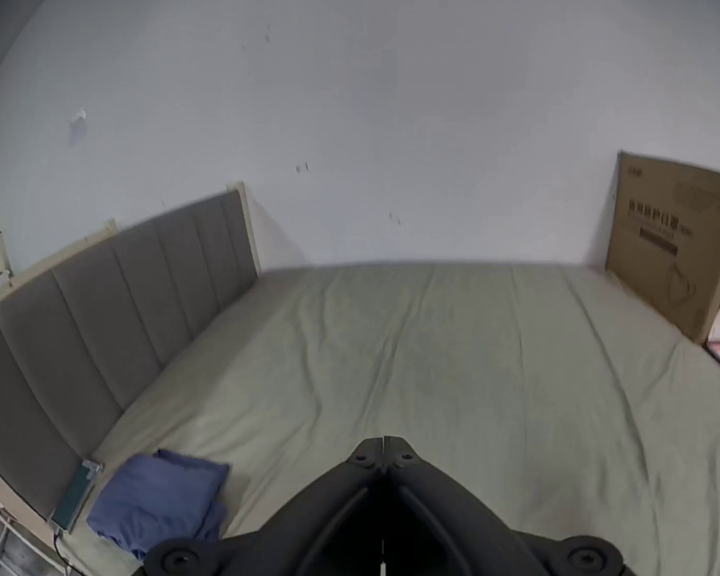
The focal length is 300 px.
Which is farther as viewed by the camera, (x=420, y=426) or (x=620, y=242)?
(x=620, y=242)

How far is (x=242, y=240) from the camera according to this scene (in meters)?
1.077

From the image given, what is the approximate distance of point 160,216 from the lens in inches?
26.81

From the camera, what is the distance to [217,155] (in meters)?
1.073

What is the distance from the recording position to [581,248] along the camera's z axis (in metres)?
1.003

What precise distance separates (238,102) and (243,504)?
49.64 inches

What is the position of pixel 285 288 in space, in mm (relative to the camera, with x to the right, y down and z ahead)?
(-261, -3, 1020)

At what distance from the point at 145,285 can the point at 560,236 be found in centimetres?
139.6

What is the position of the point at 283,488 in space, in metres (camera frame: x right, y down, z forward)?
(-0.113, 0.279, 0.348)

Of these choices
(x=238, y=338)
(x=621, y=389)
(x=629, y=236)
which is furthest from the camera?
(x=629, y=236)

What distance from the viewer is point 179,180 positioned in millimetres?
1134

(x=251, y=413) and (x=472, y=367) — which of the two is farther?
(x=472, y=367)

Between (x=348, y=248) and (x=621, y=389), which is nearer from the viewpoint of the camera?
(x=621, y=389)

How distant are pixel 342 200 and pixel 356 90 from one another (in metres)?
0.418

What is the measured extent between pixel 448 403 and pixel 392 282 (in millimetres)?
535

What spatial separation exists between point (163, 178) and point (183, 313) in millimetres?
809

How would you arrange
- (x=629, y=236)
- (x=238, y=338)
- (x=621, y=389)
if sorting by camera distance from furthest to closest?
(x=629, y=236) → (x=238, y=338) → (x=621, y=389)

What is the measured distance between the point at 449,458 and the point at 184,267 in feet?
2.644

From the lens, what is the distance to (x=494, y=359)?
0.560 meters

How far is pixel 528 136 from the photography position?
2.896ft

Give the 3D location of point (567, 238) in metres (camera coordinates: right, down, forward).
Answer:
(0.830, -0.222, 1.003)

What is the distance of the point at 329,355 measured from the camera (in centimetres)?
63.3

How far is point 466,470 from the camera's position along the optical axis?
346mm
